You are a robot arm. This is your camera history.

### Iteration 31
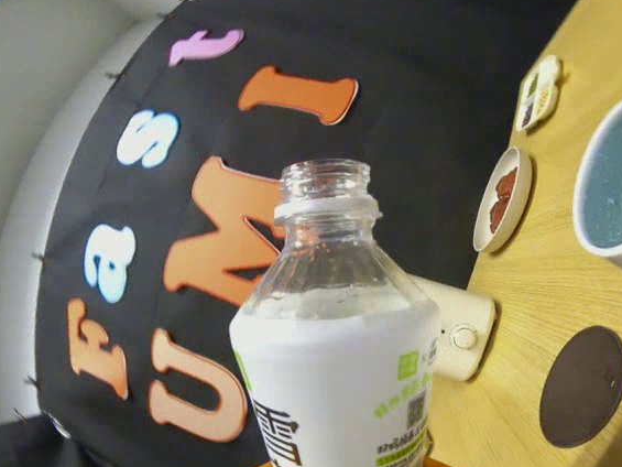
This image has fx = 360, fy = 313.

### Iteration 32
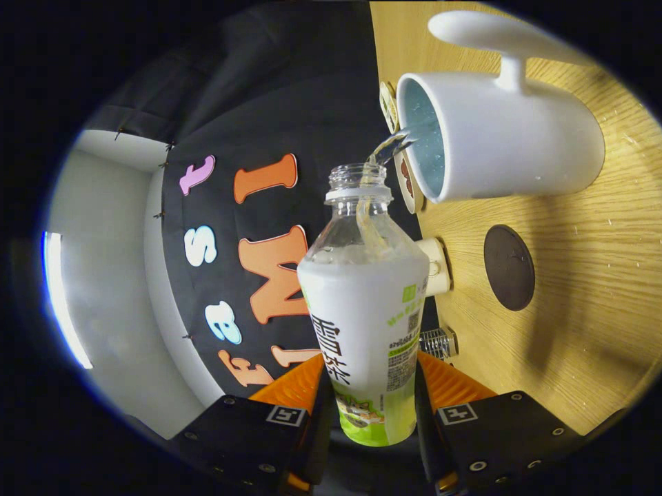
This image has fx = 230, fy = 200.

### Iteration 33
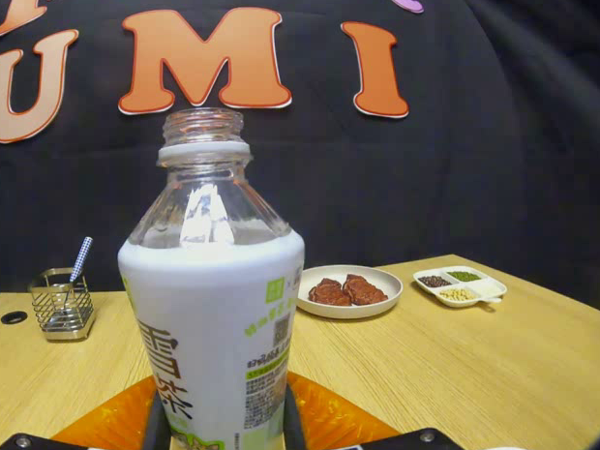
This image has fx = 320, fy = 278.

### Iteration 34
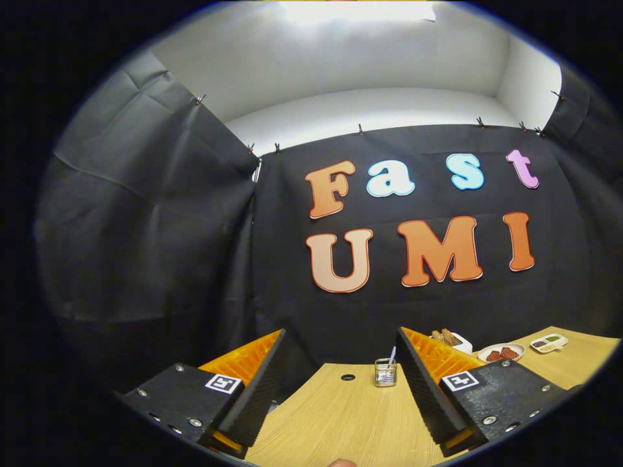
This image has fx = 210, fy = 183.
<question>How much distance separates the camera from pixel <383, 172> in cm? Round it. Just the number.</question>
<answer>93</answer>
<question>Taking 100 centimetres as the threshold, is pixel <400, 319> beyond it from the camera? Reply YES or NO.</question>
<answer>NO</answer>
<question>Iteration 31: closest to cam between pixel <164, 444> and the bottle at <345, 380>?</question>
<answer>bottle at <345, 380></answer>
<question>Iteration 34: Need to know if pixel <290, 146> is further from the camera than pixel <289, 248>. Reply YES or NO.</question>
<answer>YES</answer>
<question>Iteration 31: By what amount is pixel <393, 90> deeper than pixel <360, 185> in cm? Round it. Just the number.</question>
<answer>64</answer>
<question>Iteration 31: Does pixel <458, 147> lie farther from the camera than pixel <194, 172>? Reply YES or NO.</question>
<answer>NO</answer>
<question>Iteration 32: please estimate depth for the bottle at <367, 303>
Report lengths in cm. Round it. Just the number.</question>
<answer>8</answer>
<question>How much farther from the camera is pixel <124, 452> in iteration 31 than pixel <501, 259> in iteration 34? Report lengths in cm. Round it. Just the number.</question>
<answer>22</answer>
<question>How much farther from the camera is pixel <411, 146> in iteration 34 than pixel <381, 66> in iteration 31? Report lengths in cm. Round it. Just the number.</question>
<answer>16</answer>
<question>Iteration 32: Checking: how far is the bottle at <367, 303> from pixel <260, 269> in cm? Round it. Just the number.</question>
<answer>77</answer>
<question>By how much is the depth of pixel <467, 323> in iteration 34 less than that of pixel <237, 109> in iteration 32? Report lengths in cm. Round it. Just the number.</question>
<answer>28</answer>
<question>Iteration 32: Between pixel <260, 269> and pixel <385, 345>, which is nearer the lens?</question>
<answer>pixel <385, 345></answer>
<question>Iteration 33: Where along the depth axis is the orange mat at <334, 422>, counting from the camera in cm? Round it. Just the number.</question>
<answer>9</answer>
